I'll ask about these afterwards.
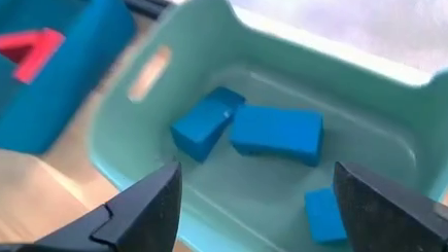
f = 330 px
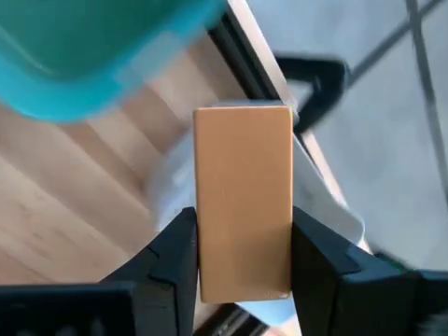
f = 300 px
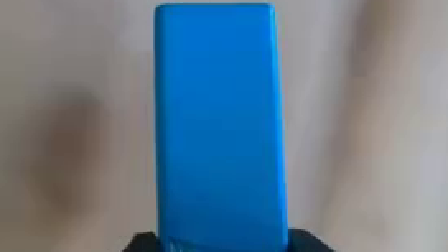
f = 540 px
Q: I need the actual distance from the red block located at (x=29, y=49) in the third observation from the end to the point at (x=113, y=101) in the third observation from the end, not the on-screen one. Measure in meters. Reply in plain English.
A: Looks like 0.197 m.
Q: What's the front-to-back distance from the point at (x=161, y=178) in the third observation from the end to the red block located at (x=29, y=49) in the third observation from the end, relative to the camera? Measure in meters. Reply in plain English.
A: 0.269 m behind.
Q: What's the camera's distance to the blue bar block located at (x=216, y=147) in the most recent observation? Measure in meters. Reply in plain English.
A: Estimated at 0.096 m.
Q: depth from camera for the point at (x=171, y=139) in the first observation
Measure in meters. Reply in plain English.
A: That's 0.284 m.
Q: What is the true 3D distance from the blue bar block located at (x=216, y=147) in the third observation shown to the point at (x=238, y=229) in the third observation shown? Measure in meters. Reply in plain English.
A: Around 0.015 m.
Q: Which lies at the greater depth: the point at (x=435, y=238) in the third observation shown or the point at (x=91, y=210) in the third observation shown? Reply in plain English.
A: It's the point at (x=435, y=238) in the third observation shown.
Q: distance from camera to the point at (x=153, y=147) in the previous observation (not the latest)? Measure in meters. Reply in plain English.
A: Around 0.270 m.
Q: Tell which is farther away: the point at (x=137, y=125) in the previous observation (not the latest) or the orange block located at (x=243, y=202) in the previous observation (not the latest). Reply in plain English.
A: That's the point at (x=137, y=125) in the previous observation (not the latest).
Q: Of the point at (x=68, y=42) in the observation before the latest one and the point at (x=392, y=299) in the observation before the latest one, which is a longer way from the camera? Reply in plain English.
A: Looks like the point at (x=68, y=42) in the observation before the latest one.
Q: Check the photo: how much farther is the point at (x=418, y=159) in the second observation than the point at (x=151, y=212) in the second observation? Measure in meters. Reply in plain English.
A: My estimate is 1.766 m.
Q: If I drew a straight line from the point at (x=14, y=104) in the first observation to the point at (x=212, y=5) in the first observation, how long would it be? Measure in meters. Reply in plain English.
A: About 0.181 m apart.
